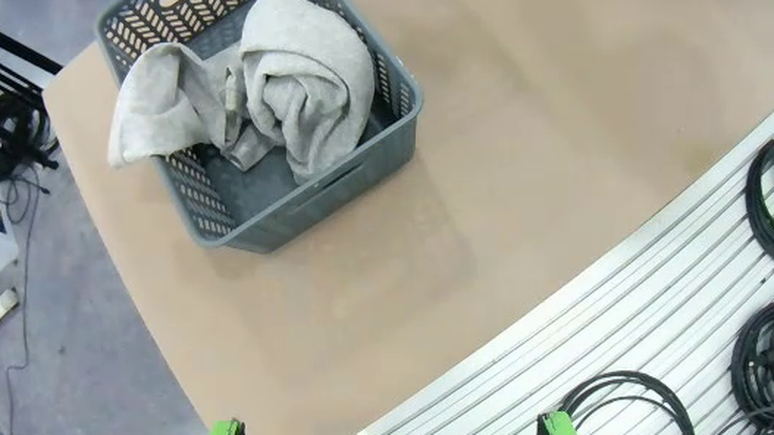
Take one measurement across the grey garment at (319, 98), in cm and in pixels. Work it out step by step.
True size ≈ 12.3 cm
Opposite edges: (244, 65), (366, 120)
Apparent size = √((366 − 244)² + (120 − 65)²) = 134 px
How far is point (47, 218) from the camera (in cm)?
157.4
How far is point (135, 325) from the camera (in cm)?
149.3
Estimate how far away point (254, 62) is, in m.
0.44
